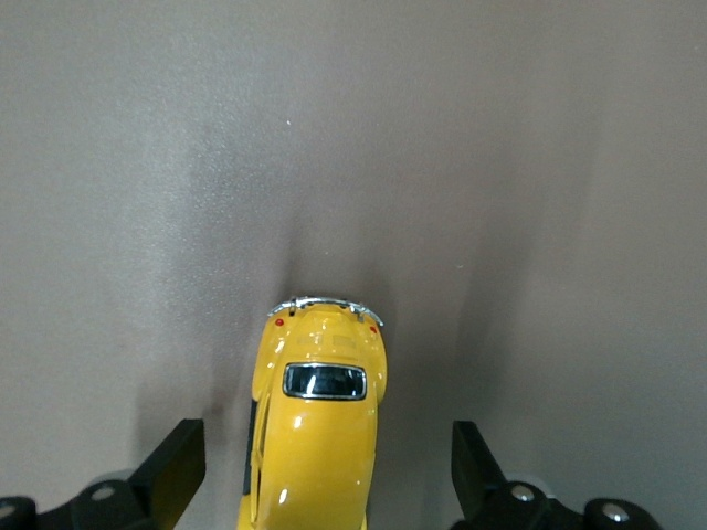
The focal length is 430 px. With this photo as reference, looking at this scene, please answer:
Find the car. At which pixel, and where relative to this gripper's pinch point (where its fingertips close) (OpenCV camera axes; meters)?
(327, 473), offset (0.001, -0.001, -0.036)

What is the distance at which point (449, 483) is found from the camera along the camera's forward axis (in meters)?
0.176

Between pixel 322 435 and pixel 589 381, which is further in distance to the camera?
pixel 589 381

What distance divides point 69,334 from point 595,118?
8.52 inches

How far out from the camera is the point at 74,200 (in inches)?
5.76

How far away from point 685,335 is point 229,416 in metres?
0.196

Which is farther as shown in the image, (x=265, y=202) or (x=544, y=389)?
(x=544, y=389)

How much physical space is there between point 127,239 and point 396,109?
10.8 centimetres

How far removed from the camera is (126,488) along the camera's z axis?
0.351 ft

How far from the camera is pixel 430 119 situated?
0.532ft

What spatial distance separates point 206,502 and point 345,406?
7.6cm

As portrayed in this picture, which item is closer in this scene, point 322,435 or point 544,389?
point 322,435

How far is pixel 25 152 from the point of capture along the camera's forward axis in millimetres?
143

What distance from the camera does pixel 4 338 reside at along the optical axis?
146 mm

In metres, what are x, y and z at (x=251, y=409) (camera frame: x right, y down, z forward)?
(-0.039, 0.051, 0.158)

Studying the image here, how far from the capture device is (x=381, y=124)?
0.160 meters

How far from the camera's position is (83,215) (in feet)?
0.482

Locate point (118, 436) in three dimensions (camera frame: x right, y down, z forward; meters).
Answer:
(-0.087, 0.061, 0.155)
